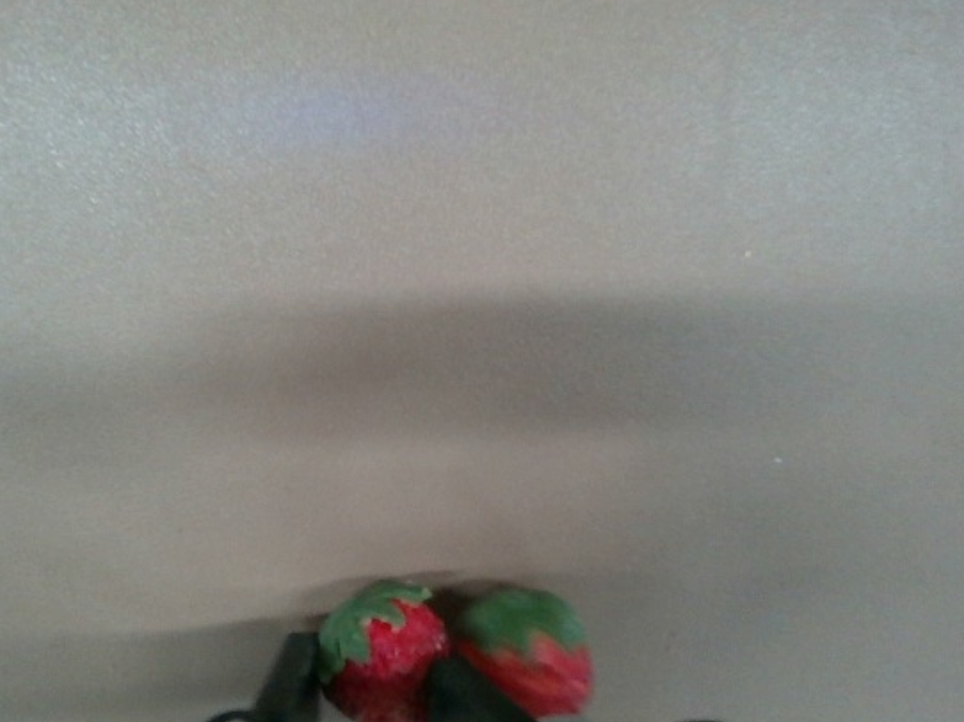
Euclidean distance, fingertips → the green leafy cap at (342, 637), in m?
0.023 m, roughly.

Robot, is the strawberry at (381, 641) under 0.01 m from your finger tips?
no

